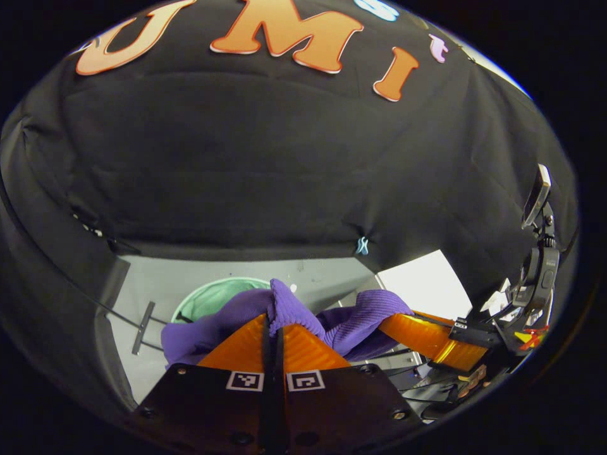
Q: Which of the spot at pixel (442, 181) and the spot at pixel (275, 244) is the camera farther from? Answer in a sentence.
A: The spot at pixel (275, 244) lies farther out.
Q: Measure how far the spot at pixel (271, 164) and the spot at pixel (195, 273) are from each other. Answer in millimeters. Tell me briefly.
A: Estimated: 697 mm.
Q: Can you tell me whether the spot at pixel (155, 266) or the spot at pixel (327, 284) is closer to the camera? Answer in a sentence.
A: The spot at pixel (155, 266) is in front.
